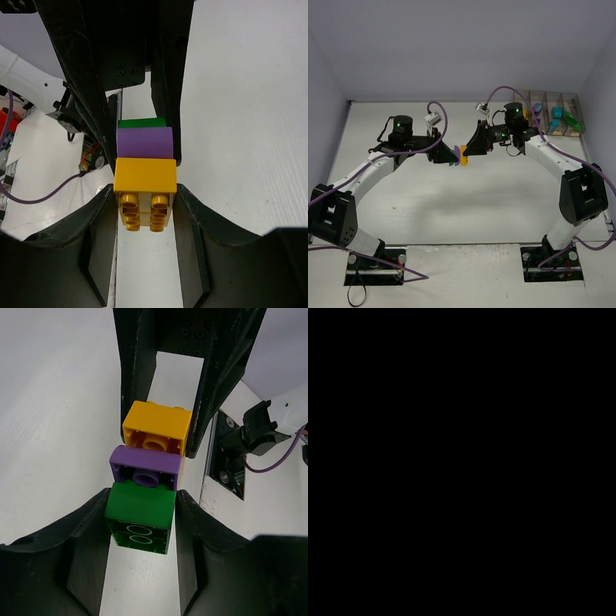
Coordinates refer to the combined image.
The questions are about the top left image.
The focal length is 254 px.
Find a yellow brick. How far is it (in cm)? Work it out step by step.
Position in the image: (145, 176)
Edge pixels: (116, 194), (174, 195)
Span in the image = √((174 - 116)² + (195 - 194)²) = 58 px
True span ≈ 2.9 cm
Distance = focal length × true span / span in the image = 254 × 2.9 / 58 = 12.7 cm
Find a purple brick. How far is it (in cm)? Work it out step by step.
Position in the image: (144, 141)
Edge pixels: (117, 143), (172, 143)
Span in the image = 172 - 117 = 55 px
True span ≈ 3.1 cm
Distance = focal length × true span / span in the image = 254 × 3.1 / 55 = 14.3 cm
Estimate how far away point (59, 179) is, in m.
0.66
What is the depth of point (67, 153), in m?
0.69
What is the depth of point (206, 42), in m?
0.51
